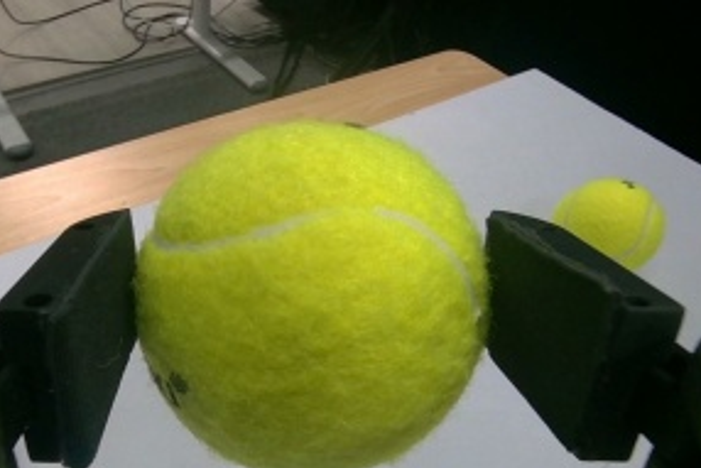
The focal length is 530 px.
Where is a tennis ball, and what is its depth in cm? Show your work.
Location: (611, 214)
Edge pixels: (574, 188), (661, 243)
Size in pixels = sqrt((661 - 574)^2 + (243 - 188)^2) = 103 px
Actual size: about 6.3 cm
Distance = focal length * actual size / size in pixels = 530 * 6.3 / 103 = 32.4 cm
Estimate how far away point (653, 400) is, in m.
0.07
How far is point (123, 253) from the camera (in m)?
0.09
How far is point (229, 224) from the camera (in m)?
0.07
